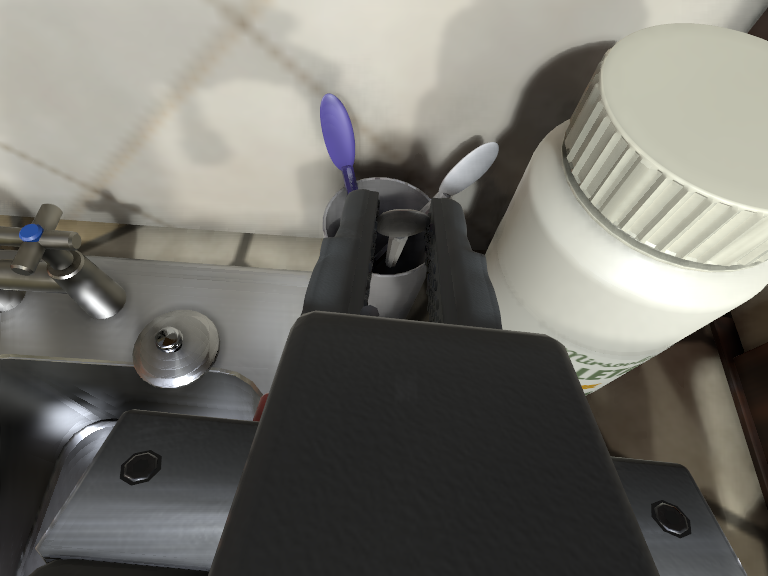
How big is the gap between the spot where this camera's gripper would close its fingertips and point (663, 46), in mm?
119

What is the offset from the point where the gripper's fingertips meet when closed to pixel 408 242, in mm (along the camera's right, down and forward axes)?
(13, -9, 195)

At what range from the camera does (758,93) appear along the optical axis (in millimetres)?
162

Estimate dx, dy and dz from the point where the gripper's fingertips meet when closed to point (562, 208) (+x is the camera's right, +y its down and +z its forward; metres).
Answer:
(0.067, -0.006, 0.021)

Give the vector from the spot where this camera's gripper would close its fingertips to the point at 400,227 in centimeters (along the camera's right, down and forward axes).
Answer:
(-0.1, 0.6, -1.5)

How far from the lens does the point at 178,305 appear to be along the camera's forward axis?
0.392 m

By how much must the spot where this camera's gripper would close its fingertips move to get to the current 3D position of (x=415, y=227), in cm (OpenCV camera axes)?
(0.4, 0.6, -1.4)

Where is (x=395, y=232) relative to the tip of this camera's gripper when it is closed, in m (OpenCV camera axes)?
(-0.003, 0.007, -0.005)

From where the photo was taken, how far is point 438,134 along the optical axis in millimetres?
315

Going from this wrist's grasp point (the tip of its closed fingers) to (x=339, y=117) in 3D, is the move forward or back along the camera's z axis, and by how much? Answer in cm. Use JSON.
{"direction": "forward", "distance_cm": 10.7}

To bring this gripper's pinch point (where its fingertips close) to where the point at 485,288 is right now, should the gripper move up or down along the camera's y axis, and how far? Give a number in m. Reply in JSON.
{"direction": "down", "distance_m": 0.027}

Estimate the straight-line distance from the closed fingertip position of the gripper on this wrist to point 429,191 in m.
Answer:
0.210

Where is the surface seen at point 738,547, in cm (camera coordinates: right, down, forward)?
(25.7, 18.8, 32.9)

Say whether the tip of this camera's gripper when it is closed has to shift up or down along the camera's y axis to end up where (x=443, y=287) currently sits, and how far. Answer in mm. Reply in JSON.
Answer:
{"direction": "down", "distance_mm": 26}

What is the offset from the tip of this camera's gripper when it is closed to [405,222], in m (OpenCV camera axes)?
(0.000, 0.006, -0.022)

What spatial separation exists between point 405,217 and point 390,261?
0.466ft

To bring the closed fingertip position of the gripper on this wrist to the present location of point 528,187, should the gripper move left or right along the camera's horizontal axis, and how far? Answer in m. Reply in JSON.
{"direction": "right", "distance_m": 0.058}

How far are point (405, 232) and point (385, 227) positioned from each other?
0.033 ft

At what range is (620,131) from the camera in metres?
0.150
